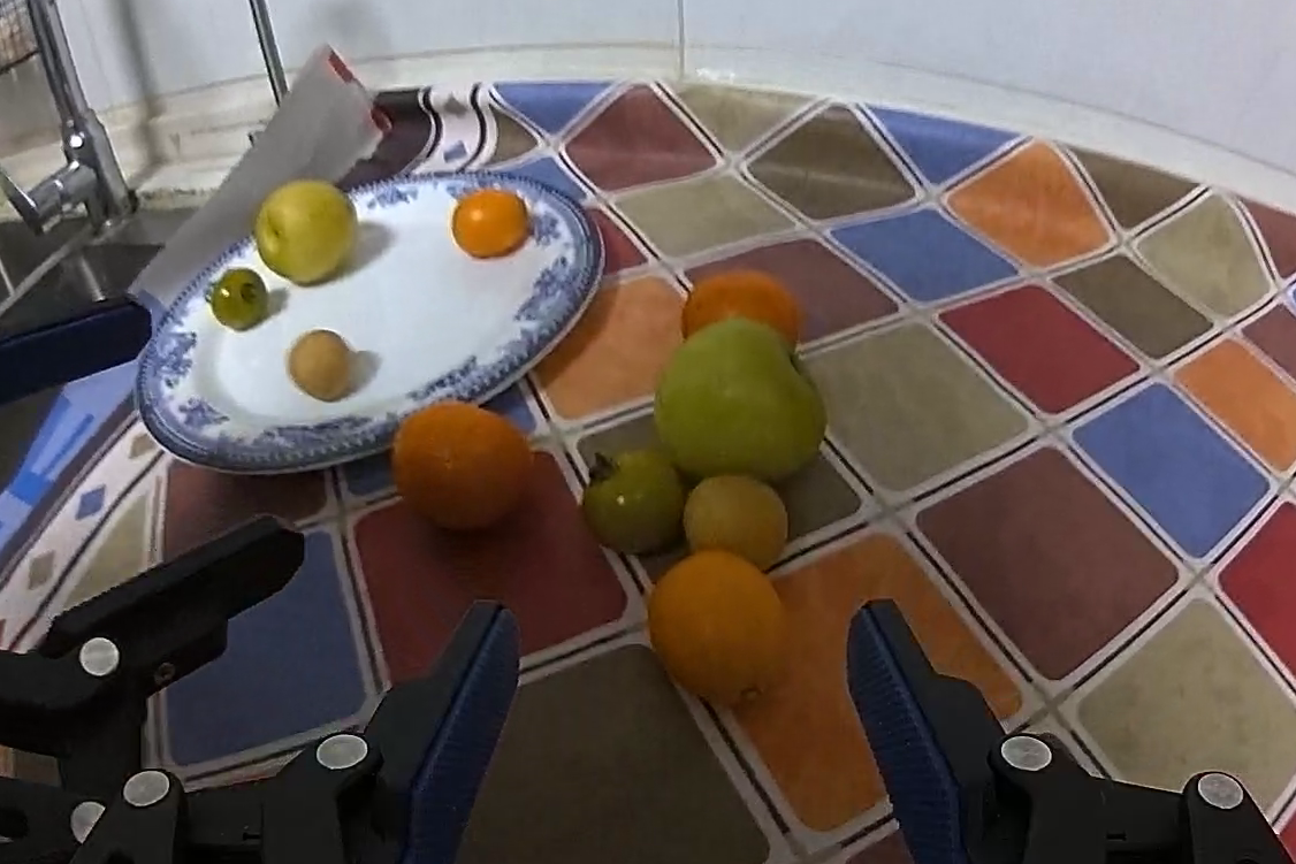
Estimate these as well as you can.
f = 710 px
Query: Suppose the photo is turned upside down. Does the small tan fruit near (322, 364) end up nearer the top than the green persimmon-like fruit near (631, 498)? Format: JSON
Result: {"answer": "no"}
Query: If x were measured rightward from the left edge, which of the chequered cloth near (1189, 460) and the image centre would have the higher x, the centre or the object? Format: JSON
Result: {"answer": "the object"}
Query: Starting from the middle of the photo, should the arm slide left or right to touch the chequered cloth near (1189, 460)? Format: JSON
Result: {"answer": "right"}
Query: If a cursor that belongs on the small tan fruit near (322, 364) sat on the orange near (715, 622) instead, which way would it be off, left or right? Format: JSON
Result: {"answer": "right"}
